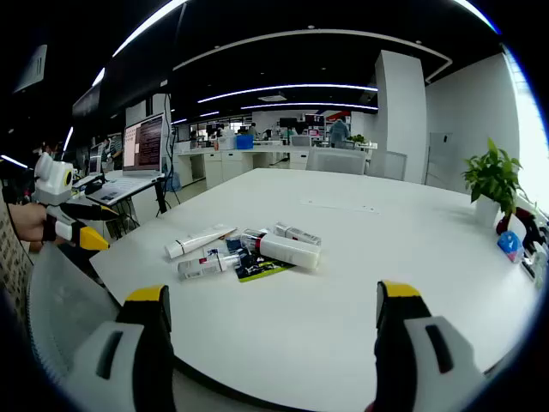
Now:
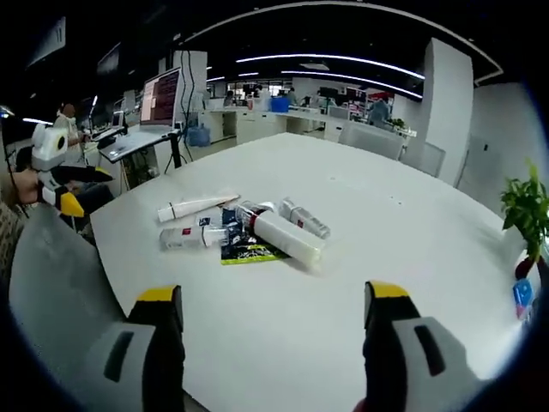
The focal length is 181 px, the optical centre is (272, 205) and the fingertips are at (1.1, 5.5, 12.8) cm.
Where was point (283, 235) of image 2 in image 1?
[286, 249]
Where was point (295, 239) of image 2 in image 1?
[297, 250]
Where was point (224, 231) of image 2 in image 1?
[235, 256]
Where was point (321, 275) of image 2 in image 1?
[324, 275]
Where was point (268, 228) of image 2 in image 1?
[272, 247]
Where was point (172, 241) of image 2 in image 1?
[191, 271]
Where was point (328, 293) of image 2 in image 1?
[333, 285]
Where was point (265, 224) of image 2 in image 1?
[269, 244]
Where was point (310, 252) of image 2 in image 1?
[311, 258]
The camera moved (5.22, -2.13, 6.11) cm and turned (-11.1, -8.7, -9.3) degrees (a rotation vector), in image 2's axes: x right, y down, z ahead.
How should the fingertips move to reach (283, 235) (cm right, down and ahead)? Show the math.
Match in image 1: (286, 249)
Lens distortion: small
Corrected for the turn = (286, 249) rotated by (11.1, 8.7, 9.3) degrees = (309, 218)
Parallax in x = 309 − 283 = 26 px
Pixels from centre = 309 − 272 = 37 px
Depth = (focal length × move right − pixels from centre × move ahead) / parallax = (181 × 5.22 − 37 × 6.11) / 26 = (944.82 − 226.07) / 26 = 718.75 / 26 = 27.6 cm
Right of the camera = (x − centre x) × depth / focal length = (283 − 272) × 27.6 / 181 = 1.7 cm
Down from the camera = (y − centre y) × depth / focal length = (235 − 205) × 27.6 / 181 = 4.6 cm
Offset = (right, down, depth) − fingertips = (1.7, 4.6, 27.6) − (1.1, 5.5, 12.8) = (0.6, -0.9, 14.8) cm
If I closed now, would that point be between the fingertips? no
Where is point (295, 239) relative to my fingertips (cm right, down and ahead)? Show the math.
Match in image 1: (297, 250)
Lens distortion: small
Corrected for the turn = (297, 250) rotated by (11.1, 8.7, 9.3) degrees = (320, 221)
Parallax in x = 320 − 295 = 25 px
Pixels from centre = 320 − 272 = 48 px
Depth = (focal length × move right − pixels from centre × move ahead) / parallax = (181 × 5.22 − 48 × 6.11) / 25 = (944.82 − 293.28) / 25 = 651.54 / 25 = 26.1 cm
Right of the camera = (x − centre x) × depth / focal length = (295 − 272) × 26.1 / 181 = 3.3 cm
Down from the camera = (y − centre y) × depth / focal length = (239 − 205) × 26.1 / 181 = 4.9 cm
Offset = (right, down, depth) − fingertips = (3.3, 4.9, 26.1) − (1.1, 5.5, 12.8) = (2.2, -0.6, 13.3) cm
If I closed now, would that point be between the fingertips? no
